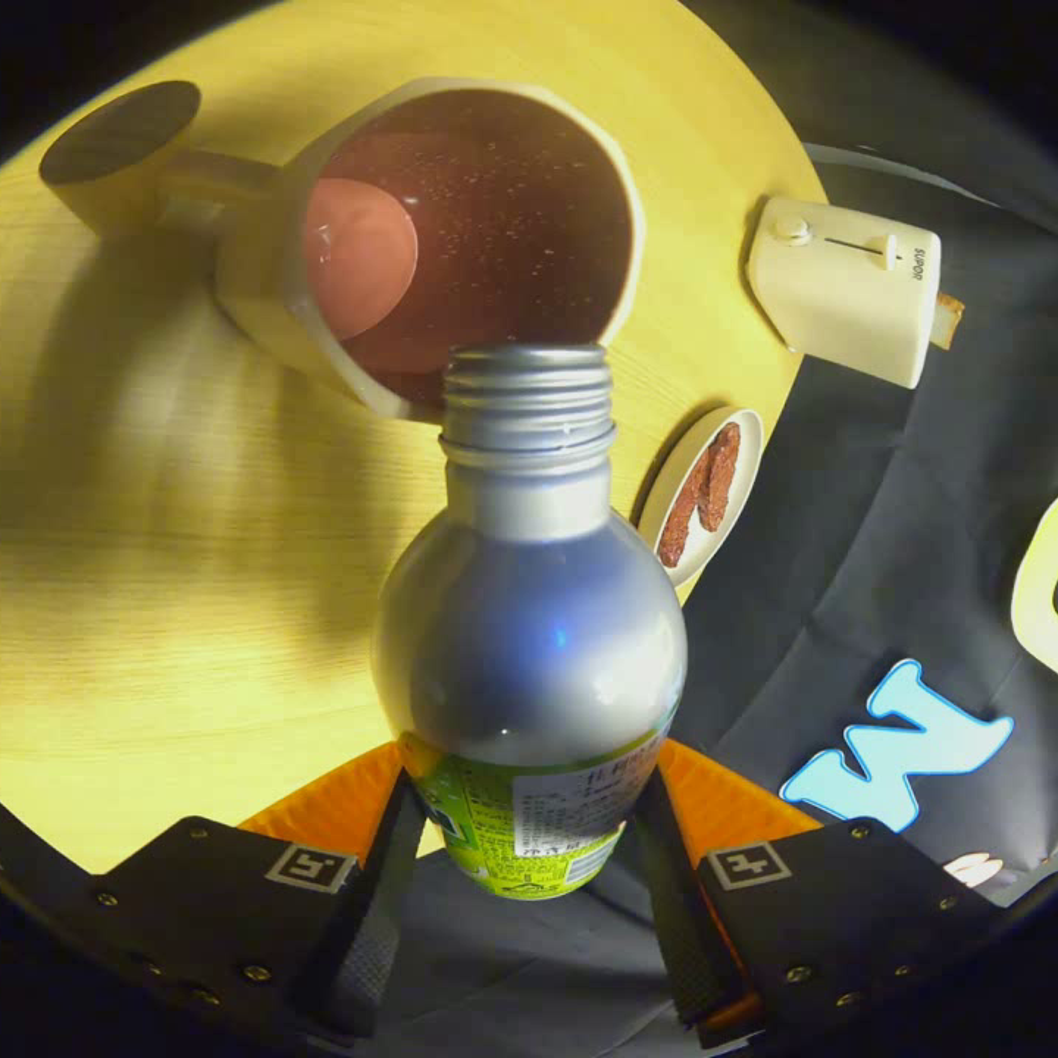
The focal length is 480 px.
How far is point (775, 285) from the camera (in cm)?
30.9
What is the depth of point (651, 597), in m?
0.08
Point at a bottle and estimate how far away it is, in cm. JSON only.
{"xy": [528, 632], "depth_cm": 7.2}
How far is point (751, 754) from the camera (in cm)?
64.2
